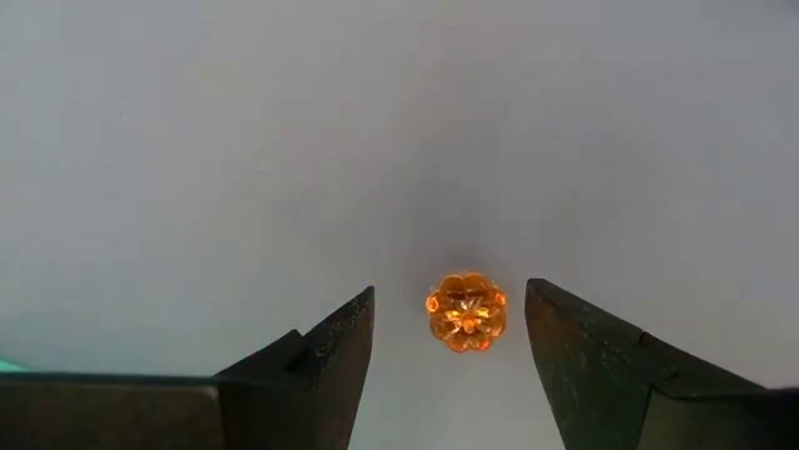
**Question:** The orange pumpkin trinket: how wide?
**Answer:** 2.2 cm

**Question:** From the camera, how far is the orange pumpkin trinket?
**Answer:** 11.6 cm

